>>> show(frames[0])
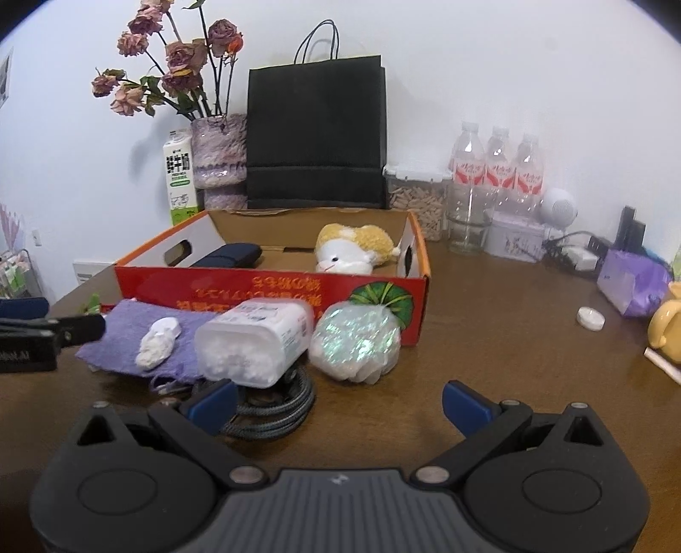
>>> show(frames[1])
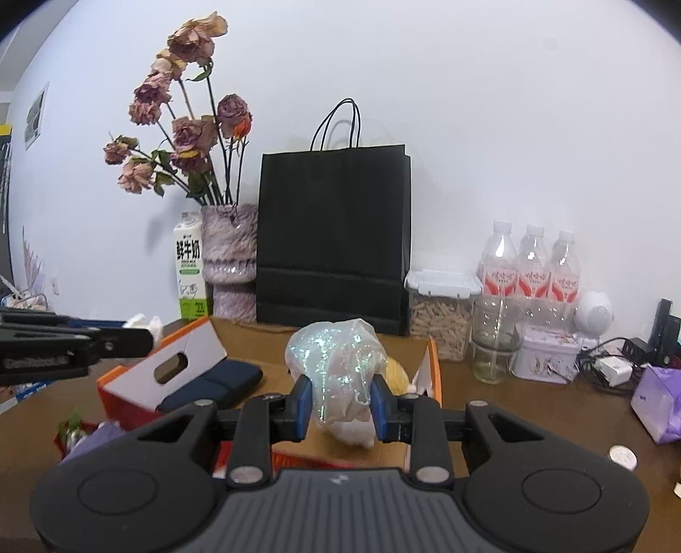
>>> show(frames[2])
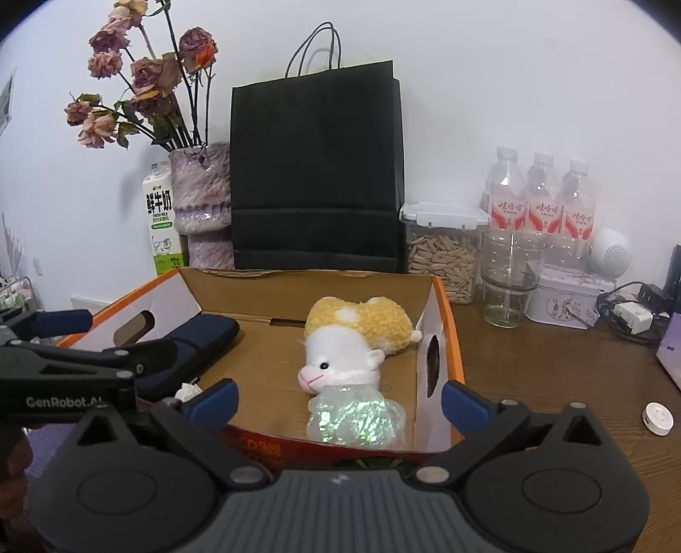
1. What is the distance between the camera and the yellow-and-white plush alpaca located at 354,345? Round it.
25 cm.
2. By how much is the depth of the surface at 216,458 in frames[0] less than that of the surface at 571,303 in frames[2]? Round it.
28 cm.
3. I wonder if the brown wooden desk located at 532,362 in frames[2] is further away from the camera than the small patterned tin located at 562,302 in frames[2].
No.
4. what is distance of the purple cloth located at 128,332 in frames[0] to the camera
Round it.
25 cm.
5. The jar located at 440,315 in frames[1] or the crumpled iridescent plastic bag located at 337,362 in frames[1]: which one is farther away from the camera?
The jar.
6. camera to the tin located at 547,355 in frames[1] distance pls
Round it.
40 cm.
